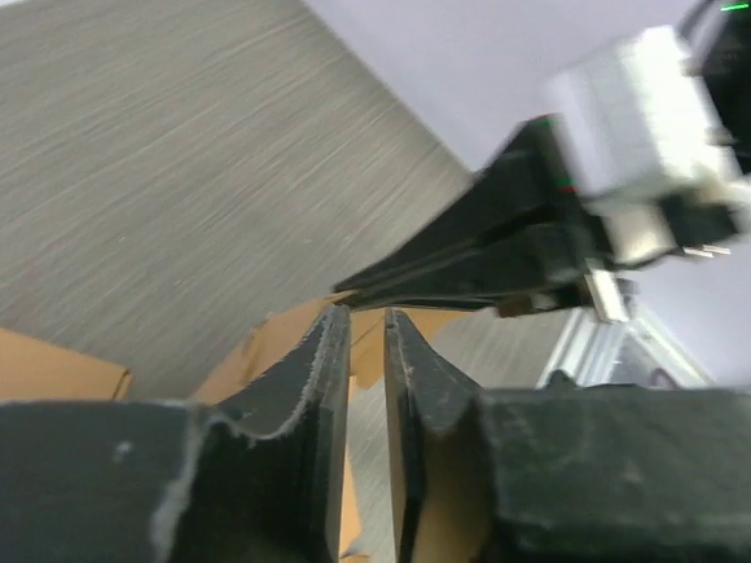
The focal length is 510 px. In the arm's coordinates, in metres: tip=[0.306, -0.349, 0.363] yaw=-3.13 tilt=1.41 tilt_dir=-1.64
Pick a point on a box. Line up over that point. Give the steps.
Box: pixel (276, 337)
Spot straight below the gripper: (189, 461)
Error right in the picture ~ -0.005 m, after correcting for the viewing angle (in raw pixels, the point is right of the landing spot)
Error up in the picture ~ 0.020 m
Picture right, in the arm's axes = (cos(yaw), sin(yaw)) = (cos(-3.13), sin(-3.13)) = (-1.000, -0.012)
Picture up, in the arm's axes = (-sin(yaw), cos(yaw)) = (0.012, -1.000)
Move = error right * picture right + error up * picture up = -0.005 * (-1.000, -0.012) + 0.020 * (0.012, -1.000) = (0.005, -0.020) m
New position = tip + move = (0.306, -0.349) + (0.005, -0.020) = (0.311, -0.369) m
Distance to move = sqrt(0.005**2 + (-0.020)**2) = 0.021 m
Already lined up (within 0.02 m)? 0.021 >= 0.02, so no
